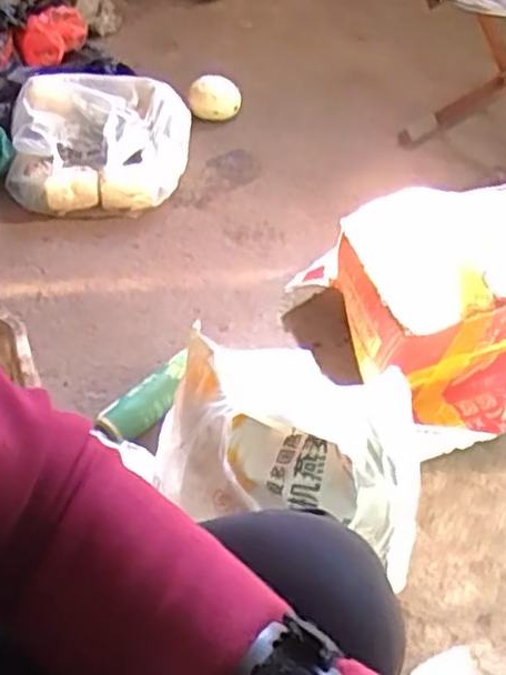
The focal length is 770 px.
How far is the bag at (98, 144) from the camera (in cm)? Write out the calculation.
Opposite edges: (12, 142), (189, 142)
Physical size ~ 31.5 cm
Size in the image = 189 - 12 = 177 px
Depth = focal length * physical size / size in the image = 770 * 31.5 / 177 = 137.0 cm
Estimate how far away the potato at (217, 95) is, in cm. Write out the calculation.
Opposite edges: (186, 98), (242, 98)
Physical size ~ 11.1 cm
Size in the image = 242 - 186 = 56 px
Depth = focal length * physical size / size in the image = 770 * 11.1 / 56 = 152.6 cm
